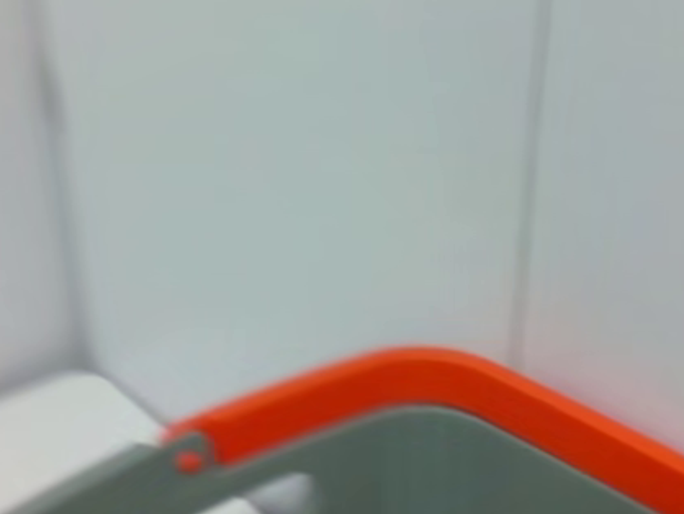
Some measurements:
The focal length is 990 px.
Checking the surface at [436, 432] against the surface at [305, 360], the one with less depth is the surface at [436, 432].
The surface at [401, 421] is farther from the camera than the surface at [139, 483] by 63 mm.
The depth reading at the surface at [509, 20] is 377 mm.
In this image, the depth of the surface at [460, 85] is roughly 409 mm.
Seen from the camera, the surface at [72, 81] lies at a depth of 655 mm.
